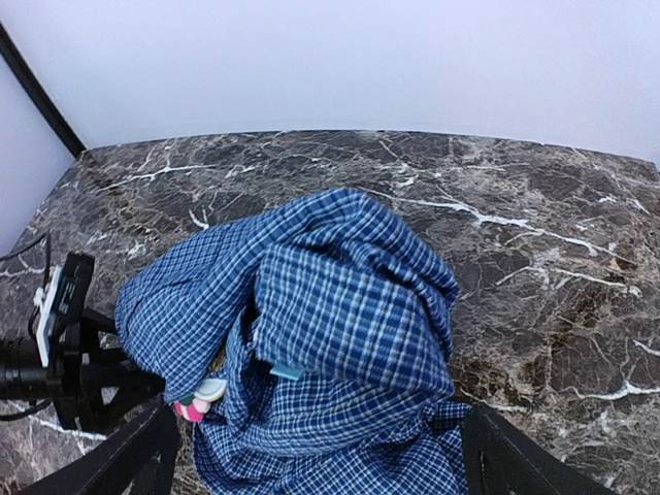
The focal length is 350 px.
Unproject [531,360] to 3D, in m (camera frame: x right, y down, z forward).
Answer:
(0.180, 0.095, 0.254)

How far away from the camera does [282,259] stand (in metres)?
0.18

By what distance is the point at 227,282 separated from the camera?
19.9 cm

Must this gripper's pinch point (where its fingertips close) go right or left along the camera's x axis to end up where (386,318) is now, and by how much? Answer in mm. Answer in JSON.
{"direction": "right", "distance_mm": 28}

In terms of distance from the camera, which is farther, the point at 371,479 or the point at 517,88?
the point at 517,88

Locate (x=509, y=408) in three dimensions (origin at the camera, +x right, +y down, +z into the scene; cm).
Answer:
(15.3, 12.9, 23.7)

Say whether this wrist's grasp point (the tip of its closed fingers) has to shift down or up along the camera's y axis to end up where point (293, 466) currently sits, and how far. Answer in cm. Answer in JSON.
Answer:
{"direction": "down", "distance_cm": 8.5}

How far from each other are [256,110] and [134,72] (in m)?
0.24

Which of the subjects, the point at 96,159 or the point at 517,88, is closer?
the point at 517,88

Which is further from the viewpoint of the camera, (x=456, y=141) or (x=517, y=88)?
(x=456, y=141)

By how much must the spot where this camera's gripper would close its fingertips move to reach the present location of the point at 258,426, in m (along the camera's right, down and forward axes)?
(-0.038, 0.055, 0.098)

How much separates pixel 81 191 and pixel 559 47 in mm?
795

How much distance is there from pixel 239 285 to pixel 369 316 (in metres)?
0.08

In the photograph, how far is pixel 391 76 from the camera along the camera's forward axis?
40.3 cm

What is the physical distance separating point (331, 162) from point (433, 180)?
134 millimetres

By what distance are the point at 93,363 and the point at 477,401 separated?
1.067 ft

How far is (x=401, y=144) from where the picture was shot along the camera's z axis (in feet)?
1.45

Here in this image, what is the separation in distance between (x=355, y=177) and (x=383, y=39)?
6.87 inches

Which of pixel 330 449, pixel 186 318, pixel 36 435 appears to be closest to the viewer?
pixel 330 449

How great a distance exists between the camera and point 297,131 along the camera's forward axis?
505mm

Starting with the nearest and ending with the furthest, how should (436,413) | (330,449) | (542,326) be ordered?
1. (330,449)
2. (436,413)
3. (542,326)

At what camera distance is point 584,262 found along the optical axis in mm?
290

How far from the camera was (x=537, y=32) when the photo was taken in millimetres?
289

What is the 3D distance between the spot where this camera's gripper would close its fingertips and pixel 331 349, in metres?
0.06

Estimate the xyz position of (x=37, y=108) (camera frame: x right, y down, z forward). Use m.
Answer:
(-0.642, -0.317, 0.579)

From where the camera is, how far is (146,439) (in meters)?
0.07

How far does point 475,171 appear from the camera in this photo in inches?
15.29
